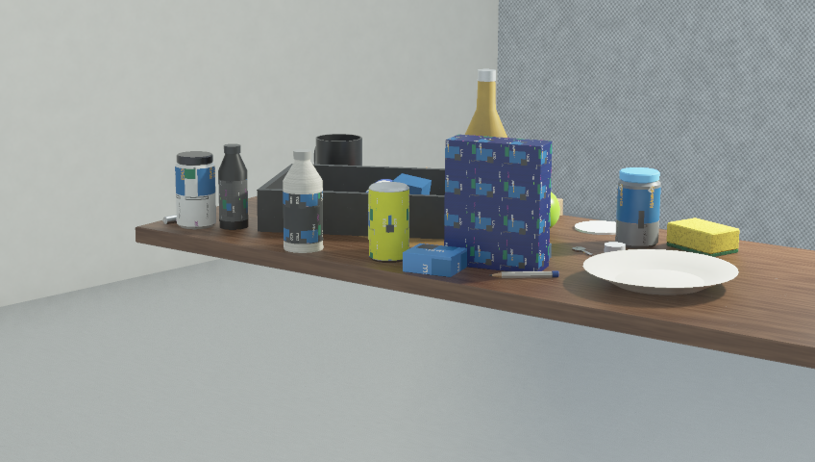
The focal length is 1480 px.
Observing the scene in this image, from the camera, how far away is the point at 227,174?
260.8cm

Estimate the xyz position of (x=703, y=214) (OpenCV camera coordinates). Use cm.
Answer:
(122.2, -6.9, 611.8)

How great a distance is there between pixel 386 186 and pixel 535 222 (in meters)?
0.254

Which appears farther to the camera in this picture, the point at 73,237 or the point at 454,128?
the point at 454,128

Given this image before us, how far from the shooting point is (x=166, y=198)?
553.2cm

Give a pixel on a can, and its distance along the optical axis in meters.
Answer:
(388, 221), 2.384 meters

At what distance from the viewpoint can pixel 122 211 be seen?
5396 millimetres

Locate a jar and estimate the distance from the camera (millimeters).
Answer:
[638,207], 2484 millimeters

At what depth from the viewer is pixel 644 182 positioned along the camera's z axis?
97.52 inches

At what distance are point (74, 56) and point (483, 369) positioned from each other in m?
1.850

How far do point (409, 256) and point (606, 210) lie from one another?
4220mm

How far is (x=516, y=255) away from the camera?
2.340m

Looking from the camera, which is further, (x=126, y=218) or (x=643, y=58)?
(x=643, y=58)

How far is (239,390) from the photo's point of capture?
426.0 centimetres

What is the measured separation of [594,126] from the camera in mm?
6439

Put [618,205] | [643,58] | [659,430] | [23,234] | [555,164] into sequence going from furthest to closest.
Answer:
[555,164]
[643,58]
[23,234]
[659,430]
[618,205]

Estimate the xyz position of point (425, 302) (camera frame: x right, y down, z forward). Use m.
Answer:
(0.062, 0.249, 5.168)

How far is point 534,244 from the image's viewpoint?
2325mm

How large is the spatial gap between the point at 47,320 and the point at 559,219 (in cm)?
267.5
